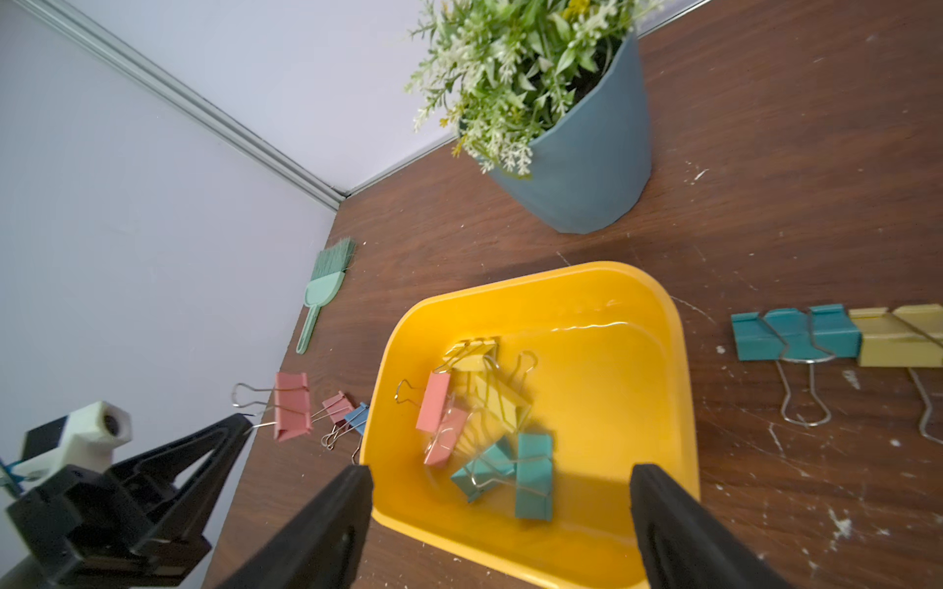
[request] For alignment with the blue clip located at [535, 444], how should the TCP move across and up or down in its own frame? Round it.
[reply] 3 cm to the right, 11 cm down.
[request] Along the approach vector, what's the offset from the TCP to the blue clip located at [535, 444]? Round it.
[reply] 11 cm.
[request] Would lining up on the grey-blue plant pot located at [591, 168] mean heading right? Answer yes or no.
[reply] Yes.
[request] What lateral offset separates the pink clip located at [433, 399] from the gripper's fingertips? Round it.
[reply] 5 cm to the left.
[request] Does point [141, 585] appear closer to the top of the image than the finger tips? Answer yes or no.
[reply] No.
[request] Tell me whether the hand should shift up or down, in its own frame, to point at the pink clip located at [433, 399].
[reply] Down.
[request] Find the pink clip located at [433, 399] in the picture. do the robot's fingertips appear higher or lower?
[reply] Lower.
